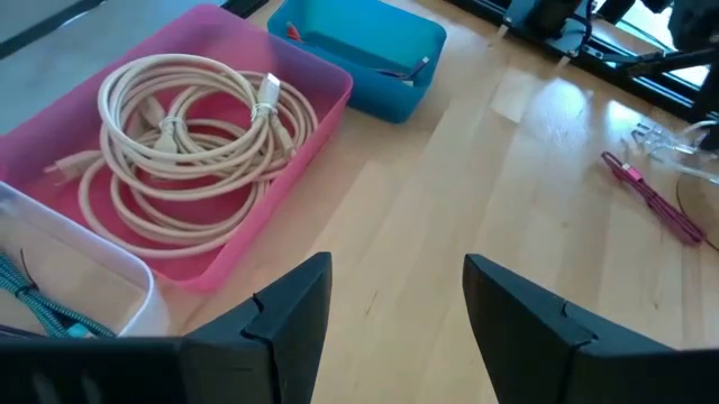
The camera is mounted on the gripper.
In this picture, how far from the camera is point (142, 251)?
11.4 inches
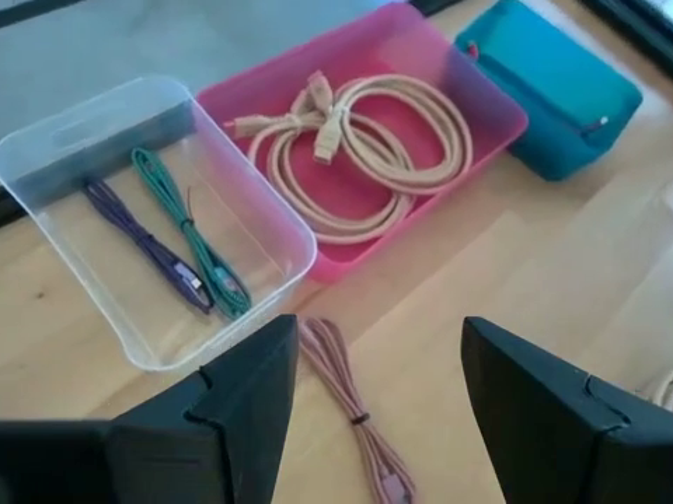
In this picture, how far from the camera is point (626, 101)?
19.3 inches
